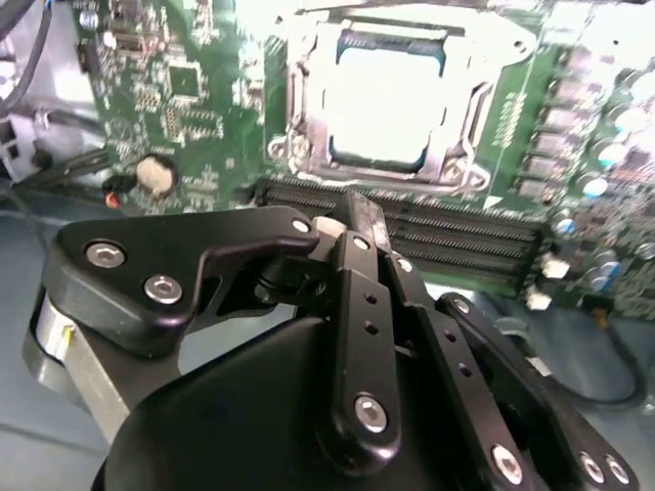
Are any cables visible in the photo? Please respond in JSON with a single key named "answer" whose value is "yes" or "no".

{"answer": "yes"}

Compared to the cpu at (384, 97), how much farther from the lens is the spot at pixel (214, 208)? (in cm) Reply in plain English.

It's 6.0 centimeters deeper.

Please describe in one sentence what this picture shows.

A black mechanical gripper with metal screws is positioned in front of a green computer motherboard that has a processor socket and black memory slots.

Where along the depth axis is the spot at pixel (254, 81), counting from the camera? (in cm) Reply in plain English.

About 18.1 centimeters from the camera.

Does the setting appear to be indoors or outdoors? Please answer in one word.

Indoors

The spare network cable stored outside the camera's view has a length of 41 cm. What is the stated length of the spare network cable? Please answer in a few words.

41 cm

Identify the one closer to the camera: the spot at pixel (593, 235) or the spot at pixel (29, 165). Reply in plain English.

It's the spot at pixel (593, 235).

